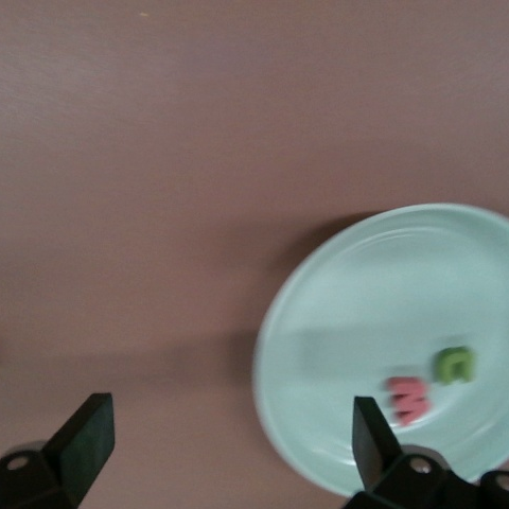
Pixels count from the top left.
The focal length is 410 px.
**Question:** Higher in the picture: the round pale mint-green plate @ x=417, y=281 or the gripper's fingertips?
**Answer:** the round pale mint-green plate @ x=417, y=281

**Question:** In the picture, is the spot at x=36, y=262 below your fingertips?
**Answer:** no

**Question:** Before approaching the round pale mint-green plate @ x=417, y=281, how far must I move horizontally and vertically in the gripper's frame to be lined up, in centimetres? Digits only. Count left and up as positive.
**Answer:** (-10.8, 3.3)

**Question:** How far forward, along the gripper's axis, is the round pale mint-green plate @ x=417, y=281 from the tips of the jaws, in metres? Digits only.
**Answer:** 0.096

